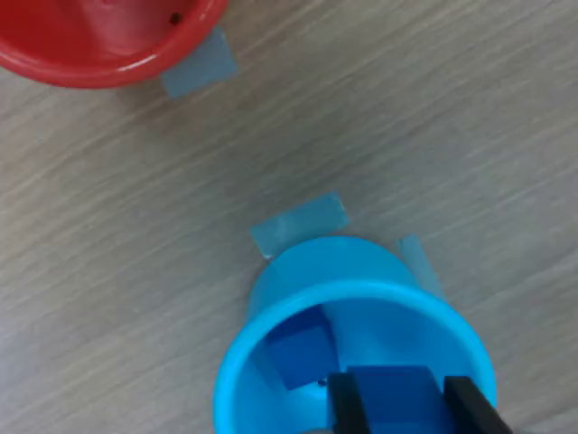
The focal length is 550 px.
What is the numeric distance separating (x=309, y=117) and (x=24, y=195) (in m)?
0.13

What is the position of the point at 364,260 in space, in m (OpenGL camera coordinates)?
(0.030, -0.016, -0.214)

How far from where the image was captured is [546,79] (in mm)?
237

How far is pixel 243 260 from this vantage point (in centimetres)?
25.9

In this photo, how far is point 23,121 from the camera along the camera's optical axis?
9.35 inches

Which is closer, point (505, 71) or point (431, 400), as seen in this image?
point (431, 400)

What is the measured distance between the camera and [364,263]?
211 mm

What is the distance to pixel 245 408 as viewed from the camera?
21.8 centimetres

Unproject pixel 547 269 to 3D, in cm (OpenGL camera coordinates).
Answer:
(12.2, -2.4, -26.3)

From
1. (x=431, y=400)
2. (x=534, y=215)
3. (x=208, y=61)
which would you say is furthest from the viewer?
(x=534, y=215)

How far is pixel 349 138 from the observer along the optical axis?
243 mm

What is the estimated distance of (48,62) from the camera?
0.534ft

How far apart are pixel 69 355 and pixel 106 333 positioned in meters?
0.02

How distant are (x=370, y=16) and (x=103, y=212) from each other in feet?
0.47

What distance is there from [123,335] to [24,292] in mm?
49

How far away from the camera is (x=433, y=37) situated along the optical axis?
23.1 centimetres

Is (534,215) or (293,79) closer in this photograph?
(293,79)

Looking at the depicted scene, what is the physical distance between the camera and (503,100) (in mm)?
239

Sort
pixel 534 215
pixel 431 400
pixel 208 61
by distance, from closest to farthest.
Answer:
pixel 431 400 → pixel 208 61 → pixel 534 215

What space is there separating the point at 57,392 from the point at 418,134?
0.21m

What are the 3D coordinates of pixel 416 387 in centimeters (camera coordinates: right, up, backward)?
(3.6, -4.8, -15.7)

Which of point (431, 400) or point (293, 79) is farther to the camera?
point (293, 79)

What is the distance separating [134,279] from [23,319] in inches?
2.24
